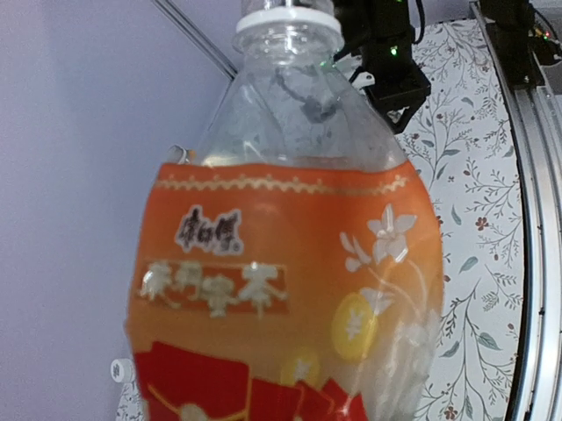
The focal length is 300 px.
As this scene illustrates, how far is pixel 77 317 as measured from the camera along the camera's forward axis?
51.2 centimetres

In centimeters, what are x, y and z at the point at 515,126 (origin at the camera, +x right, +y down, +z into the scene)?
(35.6, -12.0, 34.2)

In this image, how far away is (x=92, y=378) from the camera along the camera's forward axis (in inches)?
20.17

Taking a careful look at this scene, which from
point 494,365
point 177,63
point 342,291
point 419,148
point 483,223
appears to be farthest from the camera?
point 177,63

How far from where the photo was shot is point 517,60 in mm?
356

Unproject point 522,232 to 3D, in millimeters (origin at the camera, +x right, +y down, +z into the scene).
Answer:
(306, 33, 288)

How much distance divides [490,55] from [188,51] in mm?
778

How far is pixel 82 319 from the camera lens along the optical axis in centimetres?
52.1

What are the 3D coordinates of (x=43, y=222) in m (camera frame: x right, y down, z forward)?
(-0.471, 0.031, 0.473)

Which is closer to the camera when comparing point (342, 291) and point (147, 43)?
point (342, 291)

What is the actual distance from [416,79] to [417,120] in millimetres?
198

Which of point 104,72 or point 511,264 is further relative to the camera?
point 104,72

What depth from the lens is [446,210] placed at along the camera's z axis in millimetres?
363

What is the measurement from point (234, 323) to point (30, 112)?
0.67 meters

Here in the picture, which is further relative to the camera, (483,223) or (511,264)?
(483,223)

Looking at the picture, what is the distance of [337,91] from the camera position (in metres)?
0.06

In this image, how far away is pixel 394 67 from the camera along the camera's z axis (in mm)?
268

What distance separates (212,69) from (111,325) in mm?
778

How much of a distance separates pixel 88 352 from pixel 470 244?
74.4cm

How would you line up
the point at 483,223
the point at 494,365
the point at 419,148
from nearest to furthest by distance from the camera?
the point at 494,365 → the point at 483,223 → the point at 419,148

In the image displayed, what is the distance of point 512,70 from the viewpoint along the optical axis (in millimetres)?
364

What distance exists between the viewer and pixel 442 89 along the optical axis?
445 millimetres

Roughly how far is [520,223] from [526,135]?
0.14m
